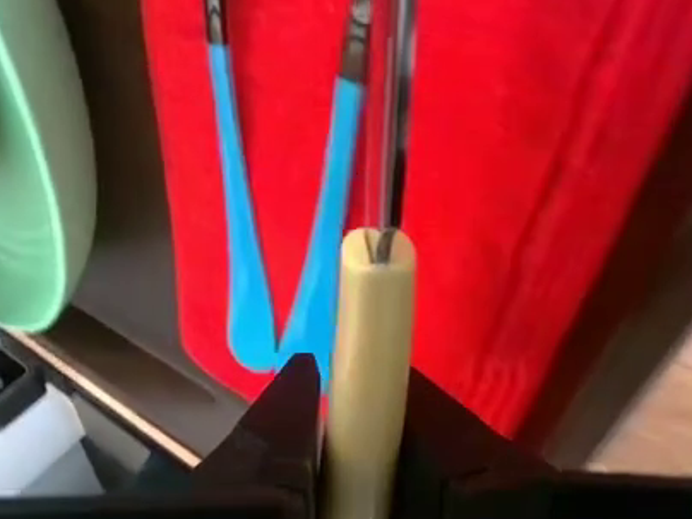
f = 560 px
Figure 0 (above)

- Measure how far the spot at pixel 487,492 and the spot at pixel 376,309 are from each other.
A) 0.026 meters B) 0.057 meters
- A) 0.026 meters
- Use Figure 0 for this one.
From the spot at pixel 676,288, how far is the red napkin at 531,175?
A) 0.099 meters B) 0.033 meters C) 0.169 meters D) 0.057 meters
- B) 0.033 meters
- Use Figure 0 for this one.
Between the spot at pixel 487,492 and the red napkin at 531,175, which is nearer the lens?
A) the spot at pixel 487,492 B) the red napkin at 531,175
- A) the spot at pixel 487,492
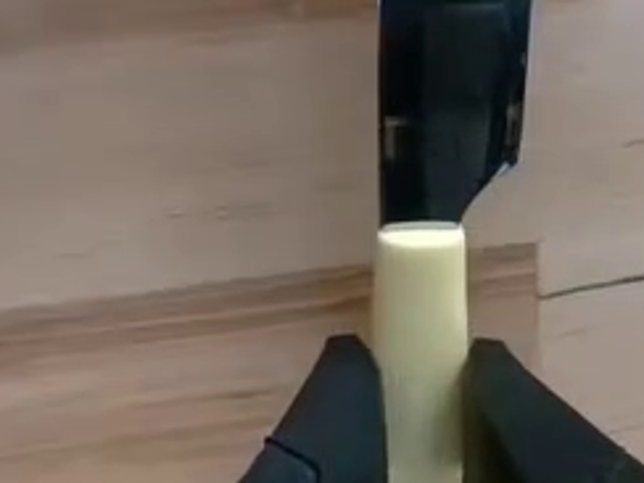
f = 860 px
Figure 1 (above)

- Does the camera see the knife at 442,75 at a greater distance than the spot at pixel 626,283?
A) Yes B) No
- B) No
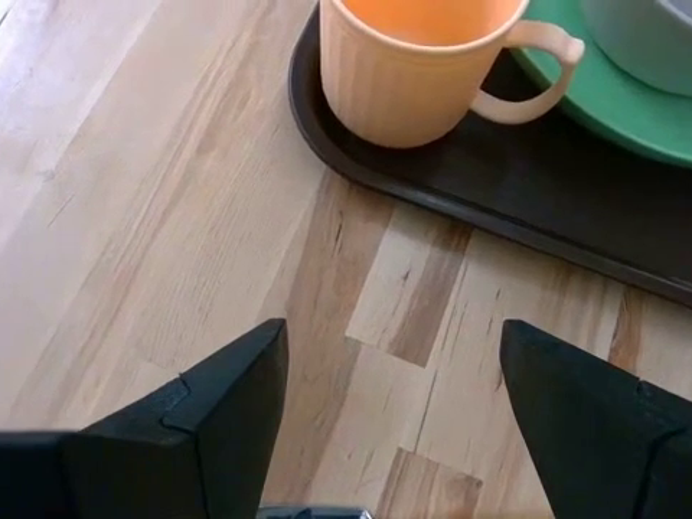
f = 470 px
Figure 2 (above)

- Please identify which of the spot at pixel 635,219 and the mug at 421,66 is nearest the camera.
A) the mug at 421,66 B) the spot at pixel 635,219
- A) the mug at 421,66
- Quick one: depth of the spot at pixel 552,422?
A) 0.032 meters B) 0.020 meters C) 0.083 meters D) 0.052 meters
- C) 0.083 meters
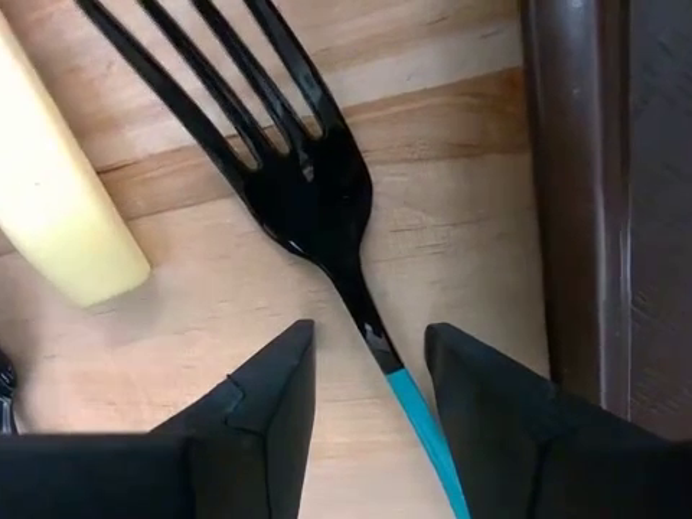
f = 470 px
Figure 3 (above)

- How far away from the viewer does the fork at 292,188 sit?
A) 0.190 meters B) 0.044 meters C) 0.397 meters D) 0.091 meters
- D) 0.091 meters
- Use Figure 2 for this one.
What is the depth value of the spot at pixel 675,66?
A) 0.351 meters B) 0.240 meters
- B) 0.240 meters
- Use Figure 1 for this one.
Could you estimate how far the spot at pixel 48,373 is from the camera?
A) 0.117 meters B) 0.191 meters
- A) 0.117 meters
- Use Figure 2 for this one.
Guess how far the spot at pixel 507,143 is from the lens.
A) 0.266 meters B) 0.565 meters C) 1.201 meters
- A) 0.266 meters
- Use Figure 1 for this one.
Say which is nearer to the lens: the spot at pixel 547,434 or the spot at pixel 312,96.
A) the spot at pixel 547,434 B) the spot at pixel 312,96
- A) the spot at pixel 547,434
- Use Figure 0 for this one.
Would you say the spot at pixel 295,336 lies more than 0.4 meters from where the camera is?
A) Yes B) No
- B) No
